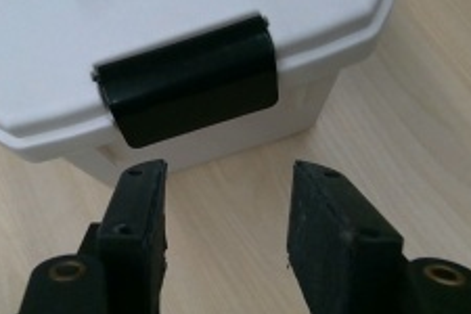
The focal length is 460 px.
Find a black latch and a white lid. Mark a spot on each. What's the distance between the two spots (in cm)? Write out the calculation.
Black latch: at (176, 88), depth ~ 17.6 cm
White lid: at (72, 1), depth ~ 18.9 cm
Gap across the image ~ 5.8 cm
Depth gap = 18.9 - 17.6 = 1.3 cm
Total distance = sqrt(gap across the image**2 + depth gap**2) = sqrt(5.8**2 + 1.3**2) = 5.9 cm
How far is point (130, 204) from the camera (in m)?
0.086
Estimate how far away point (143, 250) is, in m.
0.074
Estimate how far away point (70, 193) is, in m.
0.323
